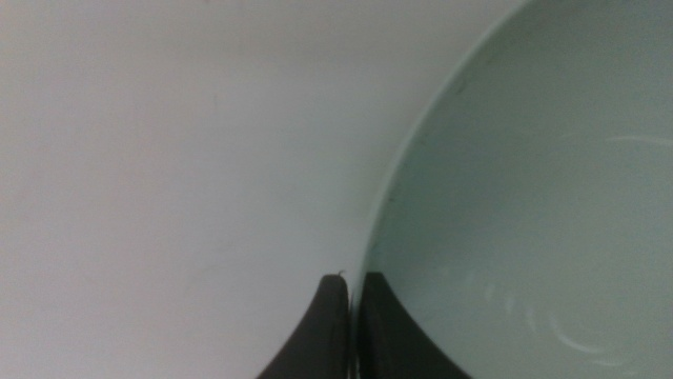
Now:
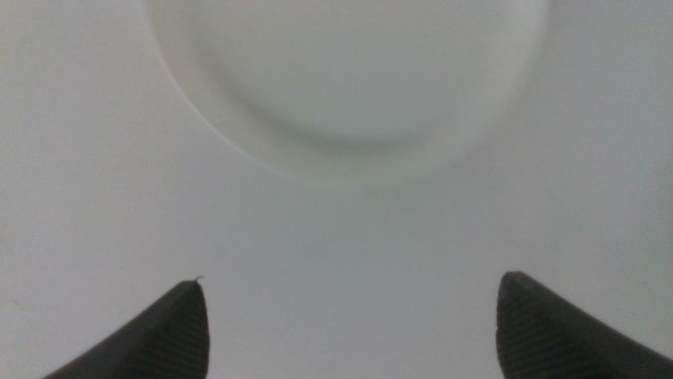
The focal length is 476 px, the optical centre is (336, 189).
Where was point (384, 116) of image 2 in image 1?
out of view
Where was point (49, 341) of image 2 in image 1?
out of view
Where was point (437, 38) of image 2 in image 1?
out of view
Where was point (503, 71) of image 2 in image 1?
out of view
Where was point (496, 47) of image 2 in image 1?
out of view
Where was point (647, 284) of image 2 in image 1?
out of view
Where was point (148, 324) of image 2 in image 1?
on the gripper
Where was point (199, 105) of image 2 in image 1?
out of view
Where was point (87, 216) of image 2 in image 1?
out of view
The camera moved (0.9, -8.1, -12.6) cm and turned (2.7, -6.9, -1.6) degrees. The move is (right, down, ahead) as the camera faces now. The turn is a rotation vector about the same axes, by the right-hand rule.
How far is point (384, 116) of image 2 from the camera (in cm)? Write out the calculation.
Match in image 1: out of view, so can't triangulate
Depth by eye ≈ 24.9 cm
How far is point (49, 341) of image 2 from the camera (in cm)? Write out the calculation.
Match in image 1: out of view, so can't triangulate
Depth by eye ≈ 25.8 cm
